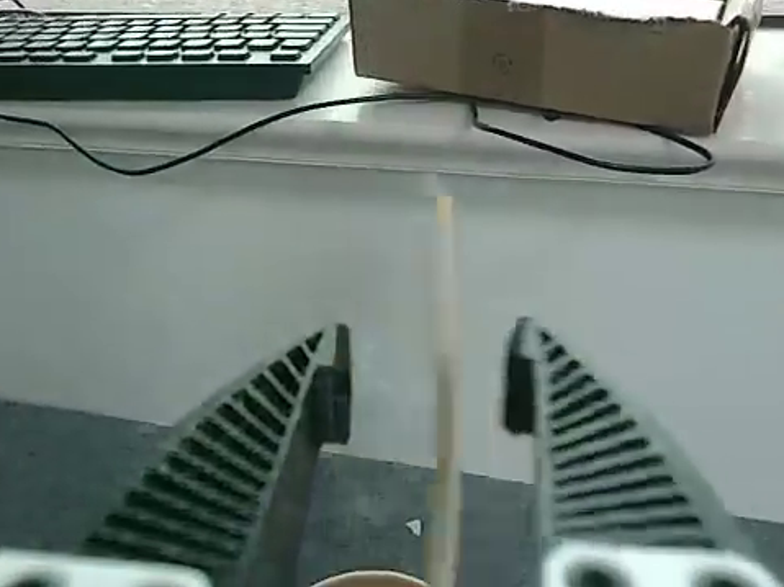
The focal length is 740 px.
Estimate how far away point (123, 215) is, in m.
0.481
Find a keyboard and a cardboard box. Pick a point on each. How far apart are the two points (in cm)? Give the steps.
Keyboard: pixel (90, 49), depth ≈ 44.6 cm
Cardboard box: pixel (549, 31), depth ≈ 34.3 cm
Gap in the image plane ≈ 25.6 cm
Depth gap = 44.6 - 34.3 = 10.3 cm
Distance = √(gap in the image plane² + depth gap²) = √(25.6² + 10.3²) = 27.6 cm
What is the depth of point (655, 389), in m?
0.433
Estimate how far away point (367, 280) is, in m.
0.453
